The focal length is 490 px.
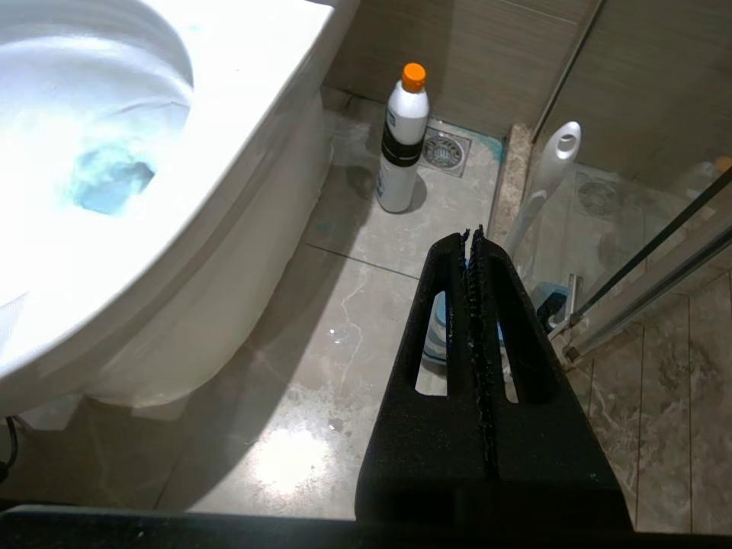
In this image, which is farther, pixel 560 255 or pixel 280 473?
pixel 560 255

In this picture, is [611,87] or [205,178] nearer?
[205,178]

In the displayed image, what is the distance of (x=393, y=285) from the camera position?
0.81 m

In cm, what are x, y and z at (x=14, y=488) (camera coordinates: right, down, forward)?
(-42.5, 26.1, 64.0)

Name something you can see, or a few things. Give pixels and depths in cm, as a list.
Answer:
- orange cap [414,78]: 65.0 cm
- cleaner pool [110,180]: 61.0 cm
- drain [444,152]: 94.7 cm

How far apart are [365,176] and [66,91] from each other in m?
0.48

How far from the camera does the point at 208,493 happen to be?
0.65m

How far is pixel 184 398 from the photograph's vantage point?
70.2 centimetres

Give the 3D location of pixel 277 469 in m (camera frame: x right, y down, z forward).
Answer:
(-0.116, 0.259, 0.665)

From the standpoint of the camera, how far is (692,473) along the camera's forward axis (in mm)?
690

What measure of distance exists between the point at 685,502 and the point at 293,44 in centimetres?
79.9

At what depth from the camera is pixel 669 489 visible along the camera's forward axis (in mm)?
675

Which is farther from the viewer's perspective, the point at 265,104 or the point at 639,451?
the point at 639,451

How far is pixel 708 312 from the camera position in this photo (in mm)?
819

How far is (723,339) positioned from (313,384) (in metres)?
0.71

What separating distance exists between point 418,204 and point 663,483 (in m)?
0.59

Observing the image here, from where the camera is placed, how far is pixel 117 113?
568 millimetres

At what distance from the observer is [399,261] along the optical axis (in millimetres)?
831
